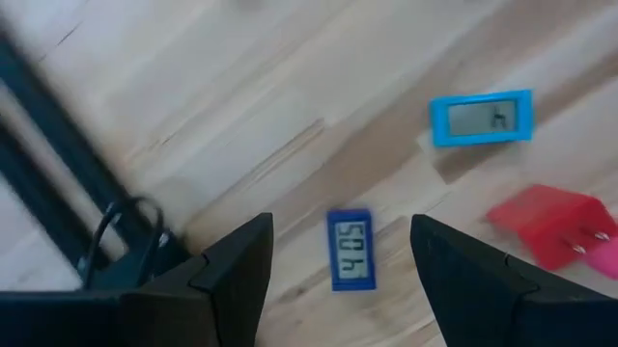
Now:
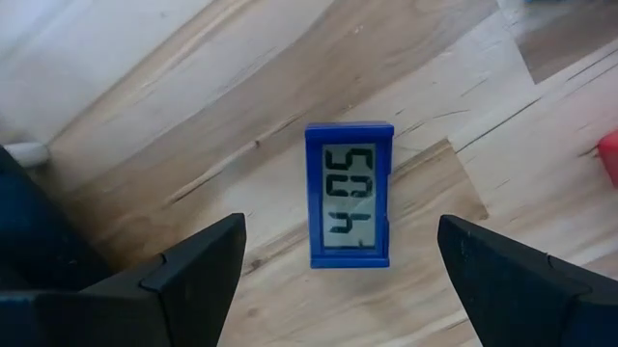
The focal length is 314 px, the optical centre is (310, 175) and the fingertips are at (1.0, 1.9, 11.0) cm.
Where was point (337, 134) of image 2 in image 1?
[344, 216]
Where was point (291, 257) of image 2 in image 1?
[320, 286]
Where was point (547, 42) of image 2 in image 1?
[449, 164]
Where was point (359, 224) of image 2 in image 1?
[358, 265]
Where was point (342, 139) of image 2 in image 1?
[346, 218]
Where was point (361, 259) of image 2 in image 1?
[360, 285]
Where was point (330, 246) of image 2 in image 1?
[343, 278]
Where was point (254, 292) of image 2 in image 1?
[299, 309]
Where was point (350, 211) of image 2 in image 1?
[353, 257]
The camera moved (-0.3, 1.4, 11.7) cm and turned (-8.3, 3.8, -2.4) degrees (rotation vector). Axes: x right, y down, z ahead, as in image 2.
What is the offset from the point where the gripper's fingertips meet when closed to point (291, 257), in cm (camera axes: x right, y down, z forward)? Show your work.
In image 1: (320, 286)
Lens distortion: small
Corrected for the turn = (320, 286) rotated by (8.3, -3.8, 2.4) degrees = (296, 237)
Parallax in y = 237 - 257 = -20 px
Pixels from centre = 237 - 175 = 62 px
Depth = (focal length × move down - pixels from centre × move ahead) / parallax = (314 × 1.4 - 62 × 11.7) / (-20) = (439.6 - 725.4) / (-20) = -285.8 / (-20) = 14.3 cm
Right of the camera = (x - centre x) × depth / focal length = (291 - 310) × 14.3 / 314 = -0.9 cm
Down from the camera = (y - centre y) × depth / focal length = (257 - 175) × 14.3 / 314 = 3.7 cm
From the fingertips = (right, down, depth) - fingertips = (-0.9, 3.7, 14.3) - (1.0, 1.9, 11.0) = (-1.9, 1.8, 3.3) cm
Between the fingers? no
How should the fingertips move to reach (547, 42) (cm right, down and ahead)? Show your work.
In image 1: (449, 164)
Lens distortion: small
Corrected for the turn = (449, 164) rotated by (8.3, -3.8, 2.4) degrees = (428, 124)
Parallax in x = 428 - 547 = -119 px
Pixels from centre = 428 - 310 = 118 px
Depth = (focal length × move right - pixels from centre × move ahead) / parallax = (314 × (-0.3) - 118 × 11.7) / (-119) = (-94.2 - 1380.6) / (-119) = -1474.8 / (-119) = 12.4 cm
Right of the camera ≈ 9.5 cm
Down from the camera ≈ -5.4 cm
From the fingertips = (right, down, depth) - fingertips = (9.5, -5.4, 12.4) - (1.0, 1.9, 11.0) = (8.5, -7.3, 1.4) cm
Between the fingers? no
